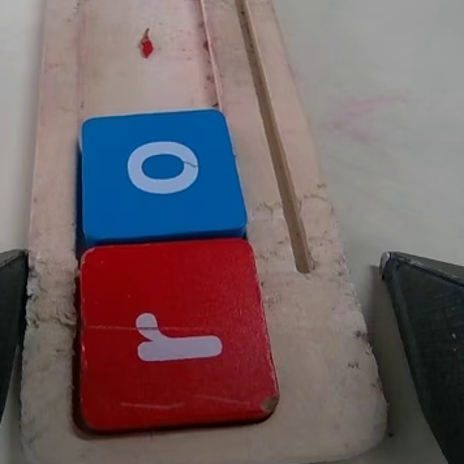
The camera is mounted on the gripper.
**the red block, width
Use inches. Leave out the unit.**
1.2

